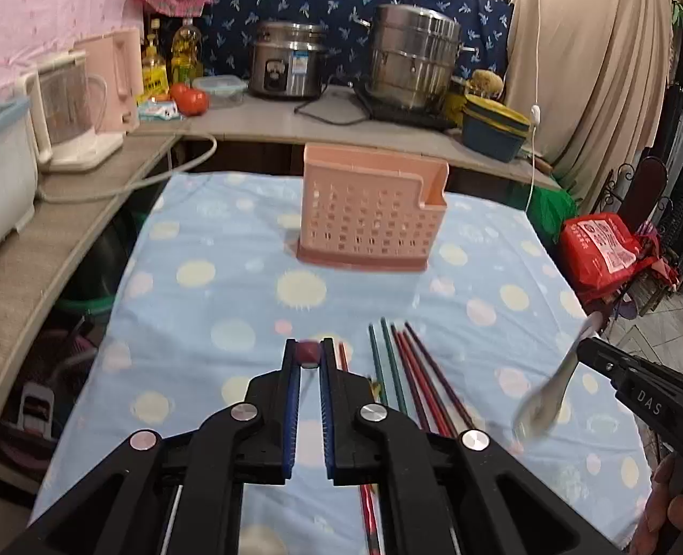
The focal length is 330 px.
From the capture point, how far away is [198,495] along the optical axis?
0.045 metres

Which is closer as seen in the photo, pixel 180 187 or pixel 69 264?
pixel 69 264

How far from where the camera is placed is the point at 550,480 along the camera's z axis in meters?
0.250

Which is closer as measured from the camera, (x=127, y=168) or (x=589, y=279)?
(x=127, y=168)

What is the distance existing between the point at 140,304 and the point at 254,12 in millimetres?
1145

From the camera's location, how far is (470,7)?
879 mm

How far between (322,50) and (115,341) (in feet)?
3.175

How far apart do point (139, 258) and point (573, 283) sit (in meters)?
1.227

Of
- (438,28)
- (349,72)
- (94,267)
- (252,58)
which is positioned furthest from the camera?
(349,72)

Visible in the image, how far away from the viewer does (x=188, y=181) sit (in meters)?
0.547

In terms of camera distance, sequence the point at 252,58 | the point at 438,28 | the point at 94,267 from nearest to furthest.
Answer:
1. the point at 94,267
2. the point at 438,28
3. the point at 252,58

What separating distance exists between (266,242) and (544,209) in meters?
0.970

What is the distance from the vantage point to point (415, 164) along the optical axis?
0.408 m

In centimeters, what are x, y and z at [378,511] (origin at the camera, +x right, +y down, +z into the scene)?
(3.6, 19.8, 22.8)

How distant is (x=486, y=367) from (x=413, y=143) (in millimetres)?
630

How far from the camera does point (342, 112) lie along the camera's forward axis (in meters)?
0.894

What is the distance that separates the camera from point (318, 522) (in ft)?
0.708

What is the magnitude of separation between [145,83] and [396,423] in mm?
1000

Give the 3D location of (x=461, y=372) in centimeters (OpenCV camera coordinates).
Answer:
(13.7, 10.7, 34.6)

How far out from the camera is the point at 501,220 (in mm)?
628

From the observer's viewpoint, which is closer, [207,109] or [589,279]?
[207,109]

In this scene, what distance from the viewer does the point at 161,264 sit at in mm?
396

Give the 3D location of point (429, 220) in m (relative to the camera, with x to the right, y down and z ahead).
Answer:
(0.113, -0.072, 0.405)
